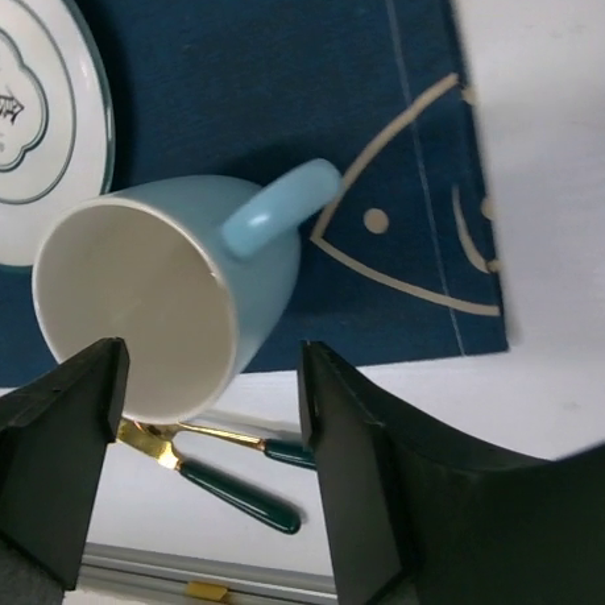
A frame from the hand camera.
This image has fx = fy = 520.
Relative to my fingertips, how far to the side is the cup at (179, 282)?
left 0.7 inches
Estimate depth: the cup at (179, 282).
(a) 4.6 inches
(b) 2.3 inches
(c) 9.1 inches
(c) 9.1 inches
